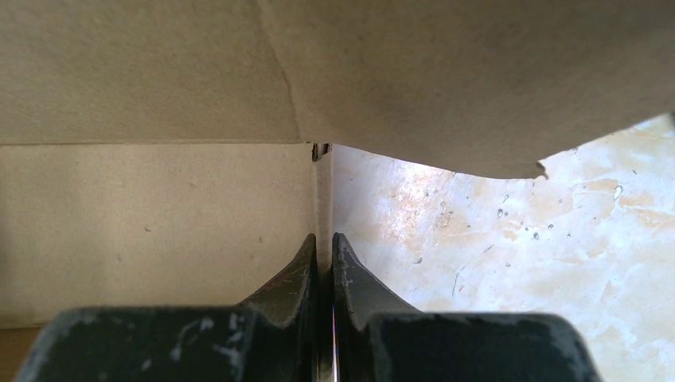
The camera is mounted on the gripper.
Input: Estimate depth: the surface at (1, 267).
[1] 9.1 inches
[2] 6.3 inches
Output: 2
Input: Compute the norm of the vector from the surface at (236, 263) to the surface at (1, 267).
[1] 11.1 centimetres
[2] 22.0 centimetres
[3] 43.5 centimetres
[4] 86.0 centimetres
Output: 1
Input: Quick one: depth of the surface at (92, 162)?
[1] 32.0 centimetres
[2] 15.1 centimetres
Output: 2
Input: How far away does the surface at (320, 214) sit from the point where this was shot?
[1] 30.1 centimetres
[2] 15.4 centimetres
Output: 2
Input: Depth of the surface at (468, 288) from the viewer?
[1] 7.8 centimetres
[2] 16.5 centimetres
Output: 2
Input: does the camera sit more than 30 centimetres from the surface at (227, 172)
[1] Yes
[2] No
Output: 2
